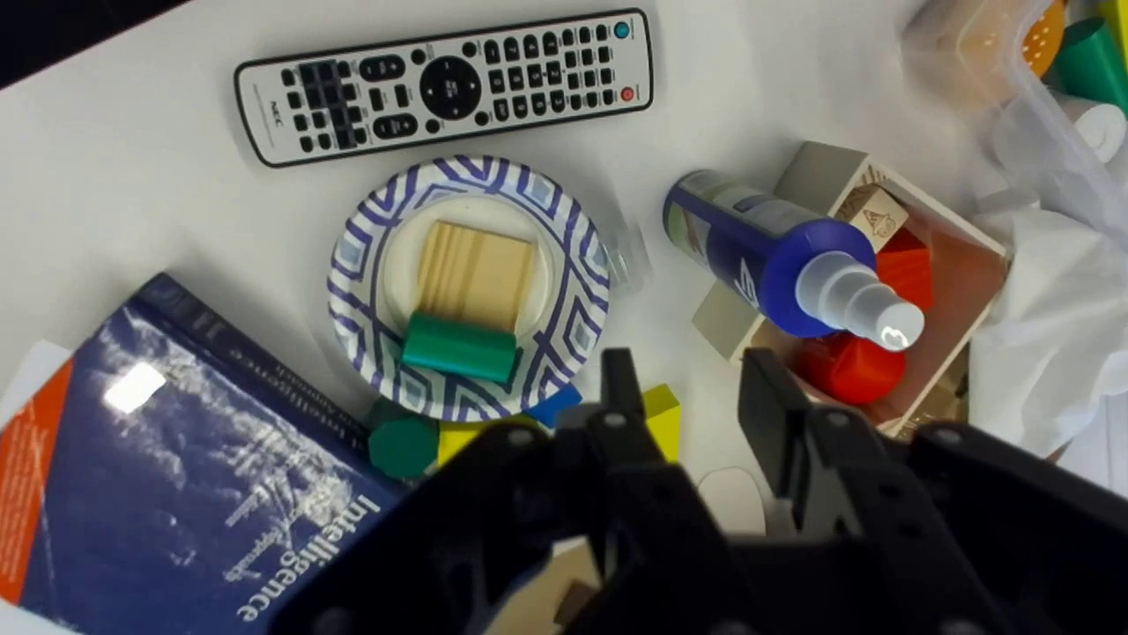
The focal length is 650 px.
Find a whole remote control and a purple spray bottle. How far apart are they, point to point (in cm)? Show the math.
Whole remote control: at (444, 87), depth ≈ 32.3 cm
Purple spray bottle: at (748, 237), depth ≈ 28.1 cm
Offset in the image plane ≈ 16.2 cm
Depth offset = 32.3 − 28.1 = 4.2 cm
Distance = √(offset in the image plane² + depth offset²) = √(16.2² + 4.2²) = 16.7 cm
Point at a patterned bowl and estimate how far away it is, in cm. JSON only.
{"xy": [574, 340], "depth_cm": 37.5}
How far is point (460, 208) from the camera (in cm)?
36.1
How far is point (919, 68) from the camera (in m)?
0.376
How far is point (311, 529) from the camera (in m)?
0.371
